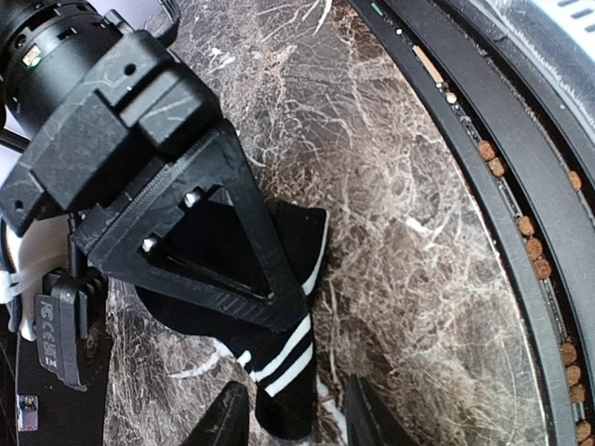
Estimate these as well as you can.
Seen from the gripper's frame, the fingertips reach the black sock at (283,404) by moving 5 millimetres to the left, 31 millimetres down and 15 millimetres forward.
